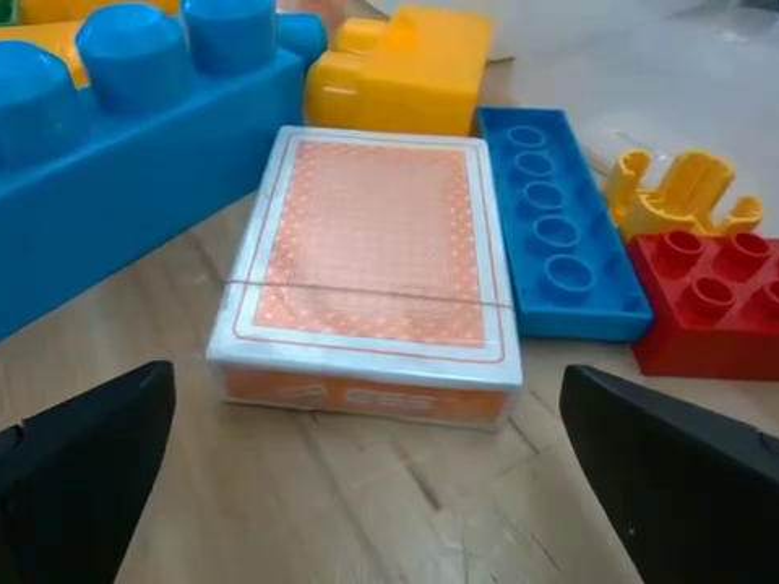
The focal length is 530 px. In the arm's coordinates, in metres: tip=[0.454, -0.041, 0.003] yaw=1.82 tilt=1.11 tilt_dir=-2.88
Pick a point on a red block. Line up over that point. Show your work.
Red block: pixel (735, 300)
Where the gripper would land: (373, 383)
Gap right in the image ≈ 0.085 m
Gap up in the image ≈ 0.023 m
Image right, in the arm's axes = (cos(yaw), sin(yaw)) = (cos(1.82), sin(1.82)) = (-0.247, 0.969)
Image up, in the arm's axes = (-sin(yaw), cos(yaw)) = (-0.969, -0.247)
Move = gap right × image right + gap up × image up = 0.085 × (-0.247, 0.969) + 0.023 × (-0.969, -0.247) = (-0.043, 0.077) m
New position = tip + move = (0.454, -0.041) + (-0.043, 0.077) = (0.411, 0.036) m
Distance to move = √((-0.043)² + 0.077²) = 0.088 m
Lined up to begin with (within 0.02 m)? 0.088 ≥ 0.02, so no
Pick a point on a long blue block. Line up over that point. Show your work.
Long blue block: pixel (47, 154)
Where the gripper would land: (373, 383)
Gap right in the image ≈ -0.076 m
Gap up in the image ≈ 0.048 m
Image right, in the arm's axes = (cos(yaw), sin(yaw)) = (cos(1.82), sin(1.82)) = (-0.247, 0.969)
Image up, in the arm's axes = (-sin(yaw), cos(yaw)) = (-0.969, -0.247)
Move = gap right × image right + gap up × image up = -0.076 × (-0.247, 0.969) + 0.048 × (-0.969, -0.247) = (-0.028, -0.086) m
New position = tip + move = (0.454, -0.041) + (-0.028, -0.086) = (0.426, -0.127) m
Distance to move = √((-0.028)² + (-0.086)²) = 0.090 m
Lined up to begin with (within 0.02 m)? 0.090 ≥ 0.02, so no
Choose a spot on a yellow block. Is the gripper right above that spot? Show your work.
Yellow block: pixel (403, 70)
Where the gripper would land: (373, 383)
Gap right in the image ≈ 0.016 m
Gap up in the image ≈ 0.110 m
Image right, in the arm's axes = (cos(yaw), sin(yaw)) = (cos(1.82), sin(1.82)) = (-0.247, 0.969)
Image up, in the arm's axes = (-sin(yaw), cos(yaw)) = (-0.969, -0.247)
Move = gap right × image right + gap up × image up = 0.016 × (-0.247, 0.969) + 0.110 × (-0.969, -0.247) = (-0.111, -0.012) m
New position = tip + move = (0.454, -0.041) + (-0.111, -0.012) = (0.343, -0.053) m
Distance to move = √((-0.111)² + (-0.012)²) = 0.112 m
Lined up (within 0.02 m)? 0.112 ≥ 0.02, so no
